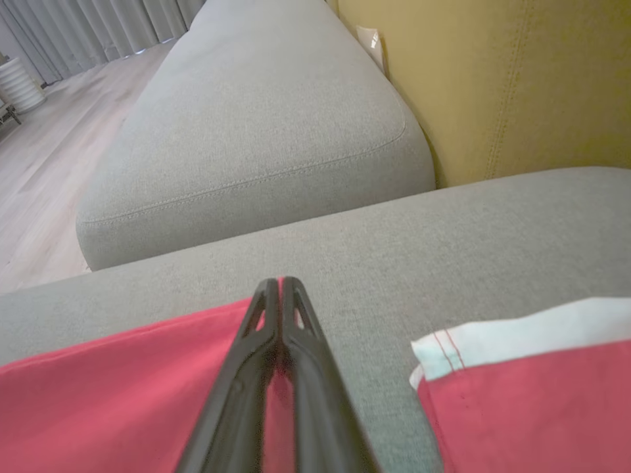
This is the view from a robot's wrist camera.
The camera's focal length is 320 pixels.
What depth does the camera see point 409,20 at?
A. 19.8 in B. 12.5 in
A

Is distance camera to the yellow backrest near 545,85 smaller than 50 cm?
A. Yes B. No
A

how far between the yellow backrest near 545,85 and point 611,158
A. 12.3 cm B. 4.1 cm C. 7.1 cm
A

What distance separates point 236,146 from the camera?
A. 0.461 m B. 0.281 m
A

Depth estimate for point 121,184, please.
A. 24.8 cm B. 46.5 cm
B

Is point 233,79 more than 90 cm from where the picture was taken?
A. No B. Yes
A

